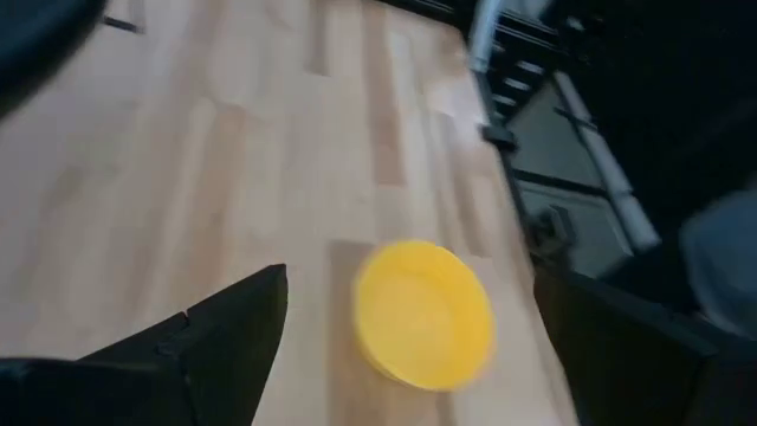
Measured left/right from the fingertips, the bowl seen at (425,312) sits 0.028 meters to the right.
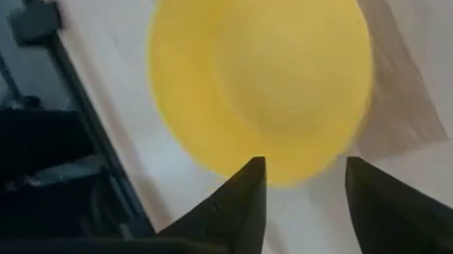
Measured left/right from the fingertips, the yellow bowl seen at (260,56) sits 0.019 meters to the left.
